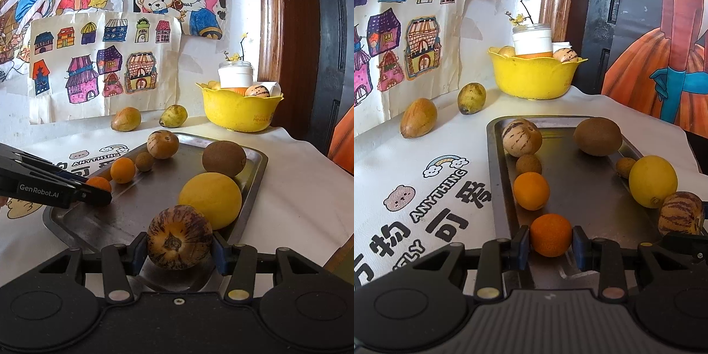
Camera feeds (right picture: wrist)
Planning a pinch grasp: is the kiwi near 598,135 narrower than the 3.6 cm finger gap? True or false?
False.

The steel tray near 586,198 — depth? Measure in cm.
About 22.3 cm.

The printed white cloth near 404,181 or the kiwi near 598,135: which one is nearer the camera?
The printed white cloth, I think.

From where this photo was taken, how far away is the yellow bowl near 533,74? Measure in cm.
Looks like 36.5 cm.

